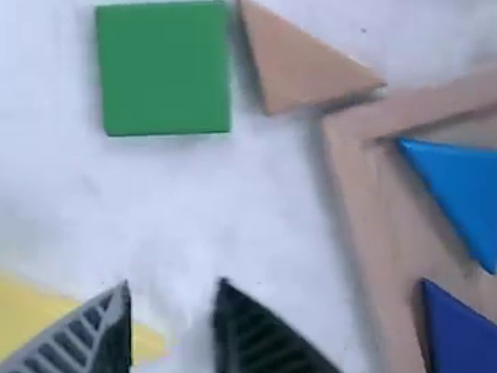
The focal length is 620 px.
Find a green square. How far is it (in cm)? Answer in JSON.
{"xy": [161, 49], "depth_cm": 16.9}
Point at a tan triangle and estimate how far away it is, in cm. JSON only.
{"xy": [303, 73], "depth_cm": 16.7}
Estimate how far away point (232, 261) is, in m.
0.189
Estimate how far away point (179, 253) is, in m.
0.189
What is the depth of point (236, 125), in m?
0.179
